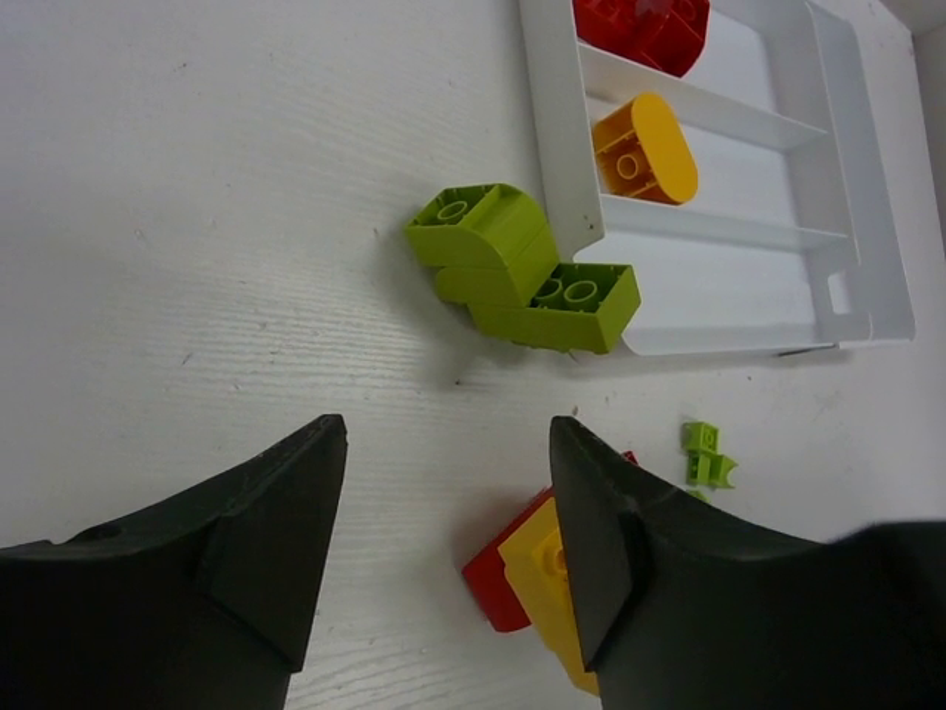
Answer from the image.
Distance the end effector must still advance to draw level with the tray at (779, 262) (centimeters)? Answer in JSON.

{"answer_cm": 24.0}

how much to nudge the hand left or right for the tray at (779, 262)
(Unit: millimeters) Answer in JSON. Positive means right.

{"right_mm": 229}

